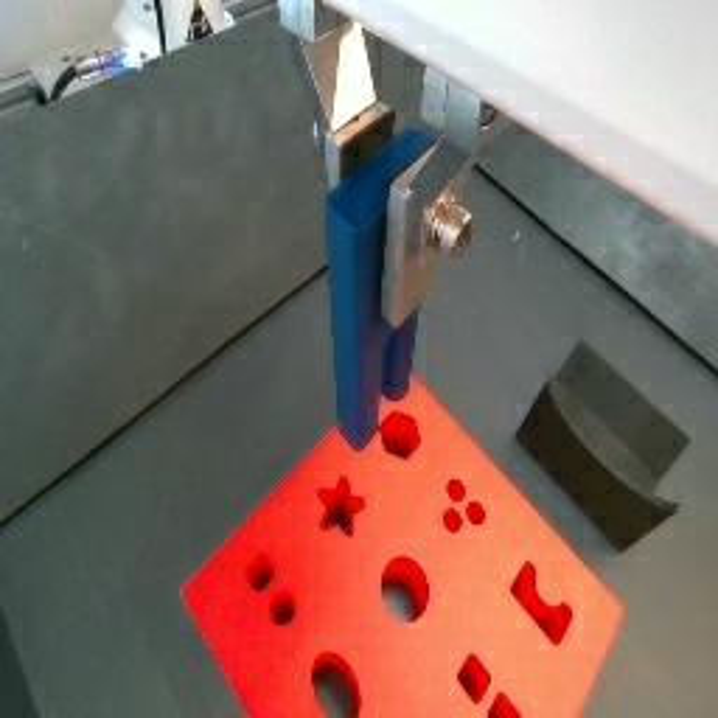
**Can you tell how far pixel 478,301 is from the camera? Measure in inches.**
20.3 inches

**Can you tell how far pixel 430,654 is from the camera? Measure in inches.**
11.7 inches

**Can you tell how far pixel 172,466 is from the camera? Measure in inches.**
15.6 inches

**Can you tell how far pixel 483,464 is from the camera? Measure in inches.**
14.4 inches

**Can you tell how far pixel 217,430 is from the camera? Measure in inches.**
16.4 inches

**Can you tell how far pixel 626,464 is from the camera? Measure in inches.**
16.8 inches

